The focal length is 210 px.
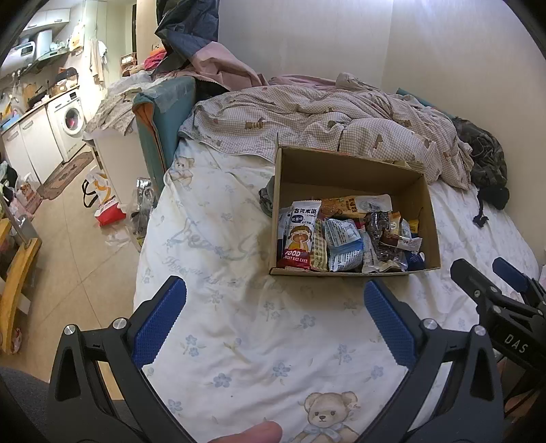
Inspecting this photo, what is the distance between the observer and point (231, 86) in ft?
2.85

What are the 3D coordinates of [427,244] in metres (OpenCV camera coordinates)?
(0.272, 0.046, 0.301)

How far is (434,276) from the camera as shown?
327 mm

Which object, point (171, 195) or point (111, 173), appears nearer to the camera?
point (171, 195)

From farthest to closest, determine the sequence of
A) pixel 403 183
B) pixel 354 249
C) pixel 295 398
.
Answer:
1. pixel 403 183
2. pixel 354 249
3. pixel 295 398

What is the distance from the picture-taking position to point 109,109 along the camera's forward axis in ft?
1.72

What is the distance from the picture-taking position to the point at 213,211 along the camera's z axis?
41.8cm

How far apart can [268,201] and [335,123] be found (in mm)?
378

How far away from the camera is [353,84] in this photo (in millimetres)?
1087

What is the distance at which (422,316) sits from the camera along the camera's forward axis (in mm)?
271

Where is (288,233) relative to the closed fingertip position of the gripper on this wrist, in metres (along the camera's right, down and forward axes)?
(0.020, -0.015, 0.159)

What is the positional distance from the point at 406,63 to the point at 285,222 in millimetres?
1852

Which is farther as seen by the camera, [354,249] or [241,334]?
[354,249]

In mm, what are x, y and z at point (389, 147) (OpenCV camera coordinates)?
(321, -198, 501)

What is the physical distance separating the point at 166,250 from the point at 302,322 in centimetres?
25.9

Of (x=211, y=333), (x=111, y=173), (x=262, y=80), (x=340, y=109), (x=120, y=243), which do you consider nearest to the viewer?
(x=211, y=333)

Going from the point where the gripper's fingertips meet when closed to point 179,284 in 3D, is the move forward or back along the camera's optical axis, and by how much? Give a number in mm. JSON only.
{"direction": "back", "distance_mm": 31}

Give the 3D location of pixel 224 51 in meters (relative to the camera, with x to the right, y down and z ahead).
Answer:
(-0.239, -0.794, 0.742)

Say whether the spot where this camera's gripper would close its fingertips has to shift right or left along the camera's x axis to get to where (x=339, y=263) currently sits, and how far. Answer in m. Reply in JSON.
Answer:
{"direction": "right", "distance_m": 0.091}

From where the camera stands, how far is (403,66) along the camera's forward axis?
1150mm

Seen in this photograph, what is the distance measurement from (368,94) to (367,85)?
616 mm

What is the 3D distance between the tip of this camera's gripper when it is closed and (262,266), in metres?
0.21

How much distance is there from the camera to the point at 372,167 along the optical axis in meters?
0.33

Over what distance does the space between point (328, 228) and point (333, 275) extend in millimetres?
74

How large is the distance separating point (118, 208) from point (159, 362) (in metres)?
1.00

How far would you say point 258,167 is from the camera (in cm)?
55.1
